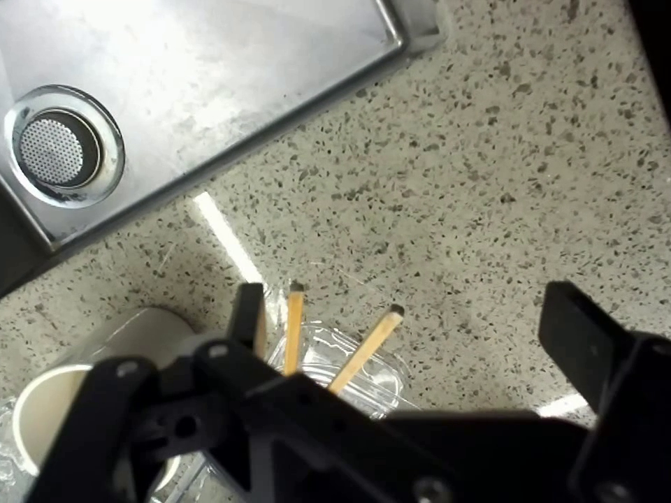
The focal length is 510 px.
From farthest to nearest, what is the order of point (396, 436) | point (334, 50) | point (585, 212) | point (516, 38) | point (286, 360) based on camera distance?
point (334, 50)
point (585, 212)
point (516, 38)
point (286, 360)
point (396, 436)

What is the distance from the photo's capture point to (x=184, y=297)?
33.8 centimetres

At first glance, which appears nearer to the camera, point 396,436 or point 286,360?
point 396,436

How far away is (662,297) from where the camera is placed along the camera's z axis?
0.338 metres

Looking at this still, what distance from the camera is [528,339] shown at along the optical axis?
348 millimetres

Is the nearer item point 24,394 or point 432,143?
point 24,394

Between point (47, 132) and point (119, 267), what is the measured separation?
18.5cm

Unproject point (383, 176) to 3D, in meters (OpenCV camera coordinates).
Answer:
(0.029, -0.045, 0.311)

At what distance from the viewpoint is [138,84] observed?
1.443ft

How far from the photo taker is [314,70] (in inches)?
17.15

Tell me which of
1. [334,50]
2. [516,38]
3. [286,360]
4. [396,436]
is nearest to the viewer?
[396,436]

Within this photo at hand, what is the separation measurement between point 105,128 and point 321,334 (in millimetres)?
277

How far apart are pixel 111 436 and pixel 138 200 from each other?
1.367 ft

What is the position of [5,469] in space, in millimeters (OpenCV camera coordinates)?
(-216, 143, 325)

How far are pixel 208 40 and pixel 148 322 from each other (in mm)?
252

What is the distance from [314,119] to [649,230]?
0.705ft

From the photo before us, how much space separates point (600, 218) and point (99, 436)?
0.313 metres

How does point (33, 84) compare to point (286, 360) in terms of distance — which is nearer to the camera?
point (286, 360)

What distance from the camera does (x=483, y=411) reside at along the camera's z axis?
376 millimetres

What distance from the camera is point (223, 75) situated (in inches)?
17.23

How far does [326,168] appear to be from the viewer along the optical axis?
309 millimetres

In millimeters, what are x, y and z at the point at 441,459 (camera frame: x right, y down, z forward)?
(16, 31, 78)

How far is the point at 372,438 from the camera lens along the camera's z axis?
3.20 inches
